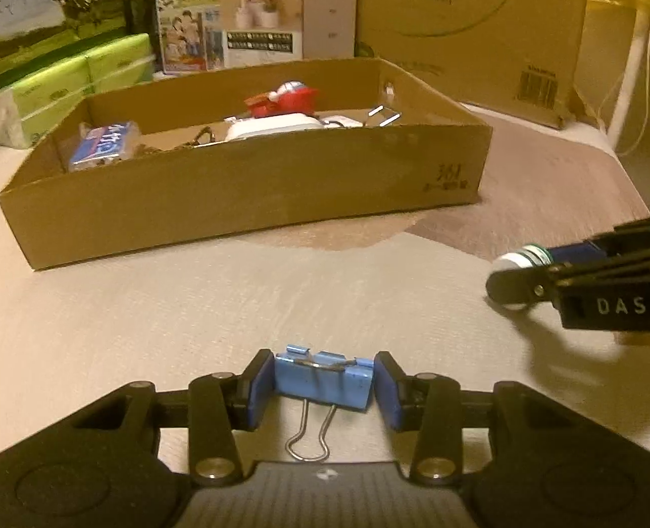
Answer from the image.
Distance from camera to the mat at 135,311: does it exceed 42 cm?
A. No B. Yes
A.
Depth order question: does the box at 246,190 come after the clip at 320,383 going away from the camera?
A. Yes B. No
A.
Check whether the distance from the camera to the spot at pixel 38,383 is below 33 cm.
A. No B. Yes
B.
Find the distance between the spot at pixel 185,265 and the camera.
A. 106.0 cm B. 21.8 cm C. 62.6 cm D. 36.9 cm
B.
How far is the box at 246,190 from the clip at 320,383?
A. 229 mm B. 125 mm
B.
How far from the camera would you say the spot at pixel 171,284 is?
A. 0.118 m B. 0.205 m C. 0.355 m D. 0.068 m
B.
